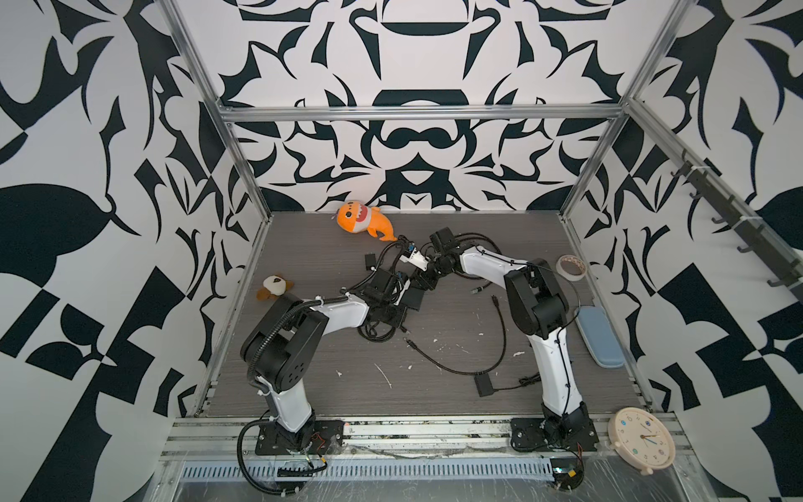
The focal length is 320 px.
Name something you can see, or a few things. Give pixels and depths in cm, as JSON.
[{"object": "aluminium frame", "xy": [225, 115], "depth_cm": 95.4}, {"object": "blue glasses case", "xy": [599, 337], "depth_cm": 89.9}, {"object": "small brown plush toy", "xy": [274, 285], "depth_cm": 99.8}, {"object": "orange plush fish toy", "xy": [352, 216], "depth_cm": 110.9}, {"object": "black braided ethernet cable", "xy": [502, 341], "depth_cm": 91.6}]
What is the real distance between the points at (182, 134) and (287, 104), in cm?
29.4
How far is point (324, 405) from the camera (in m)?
0.811
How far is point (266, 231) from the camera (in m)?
1.232
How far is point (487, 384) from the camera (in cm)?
82.2
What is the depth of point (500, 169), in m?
1.151
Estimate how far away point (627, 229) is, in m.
0.957
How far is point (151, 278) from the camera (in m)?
0.712
